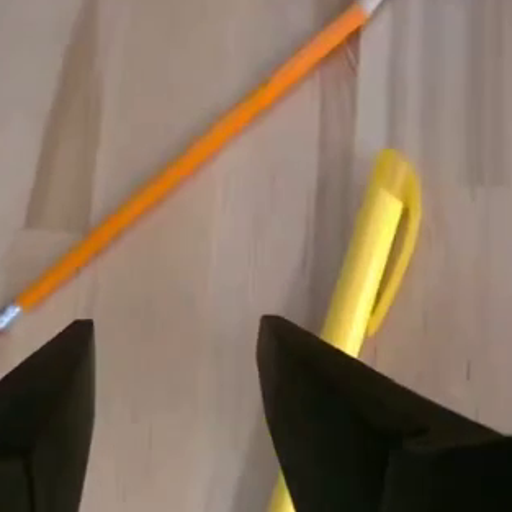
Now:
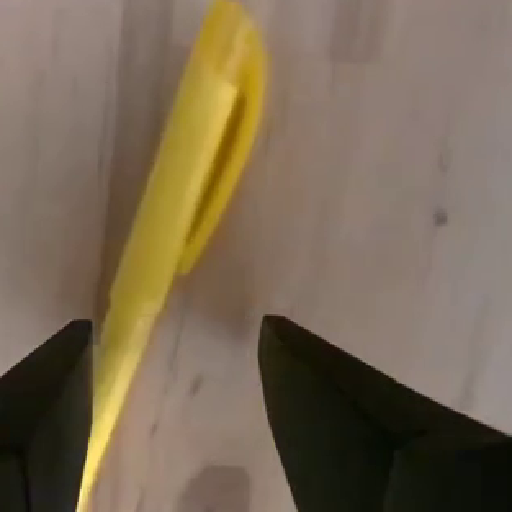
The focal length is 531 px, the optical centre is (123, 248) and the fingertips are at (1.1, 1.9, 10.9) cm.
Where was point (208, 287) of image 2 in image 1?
[402, 362]
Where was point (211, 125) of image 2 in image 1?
[386, 225]
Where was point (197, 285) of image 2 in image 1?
[388, 357]
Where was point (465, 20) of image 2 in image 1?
out of view
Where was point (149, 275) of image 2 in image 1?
[342, 338]
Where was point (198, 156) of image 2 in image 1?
[377, 246]
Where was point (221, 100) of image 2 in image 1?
[392, 209]
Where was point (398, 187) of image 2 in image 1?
out of view
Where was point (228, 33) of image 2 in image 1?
[392, 167]
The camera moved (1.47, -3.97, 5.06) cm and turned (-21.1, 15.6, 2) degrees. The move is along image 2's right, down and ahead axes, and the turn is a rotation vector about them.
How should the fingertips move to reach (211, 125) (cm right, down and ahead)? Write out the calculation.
Match in image 1: (386, 225)
Lens distortion: small
Without the rotation = (386, 225) rotated by (21.1, -15.6, -2) degrees = (233, 20)
Disparity in y = 20 - 125 = -105 px
Pixels from centre = 20 - 248 = -228 px
Depth = (focal length · move down - pixels from centre · move ahead) / disparity = (531 · (-3.97) - (-228) · 5.06) / (-105) = (-2108.07 - (-1153.68)) / (-105) = -954.39 / (-105) = 9.1 cm
Right of the camera = (x - centre x) · depth / focal length = (211 - 123) · 9.1 / 531 = 1.5 cm
Down from the camera = (y - centre y) · depth / focal length = (125 - 248) · 9.1 / 531 = -2.1 cm
Offset = (right, down, depth) - fingertips = (1.5, -2.1, 9.1) - (1.1, 1.9, 10.9) = (0.4, -4.0, -1.8) cm
If I closed now, would that point be between the fingertips? no
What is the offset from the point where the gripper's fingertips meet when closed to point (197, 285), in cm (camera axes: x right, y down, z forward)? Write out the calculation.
Match in image 1: (388, 357)
Lens distortion: small
Without the rotation = (388, 357) rotated by (21.1, -15.6, -2) degrees = (224, 151)
Disparity in y = 151 - 285 = -134 px
Pixels from centre = 151 - 248 = -97 px
Depth = (focal length · move down - pixels from centre · move ahead) / disparity = (531 · (-3.97) - (-97) · 5.06) / (-134) = (-2108.07 - (-490.82)) / (-134) = -1617.25 / (-134) = 12.1 cm
Right of the camera = (x - centre x) · depth / focal length = (197 - 123) · 12.1 / 531 = 1.7 cm
Down from the camera = (y - centre y) · depth / focal length = (285 - 248) · 12.1 / 531 = 0.8 cm
Offset = (right, down, depth) - fingertips = (1.7, 0.8, 12.1) - (1.1, 1.9, 10.9) = (0.6, -1.1, 1.2) cm
If I closed now, would that point be between the fingertips? maybe
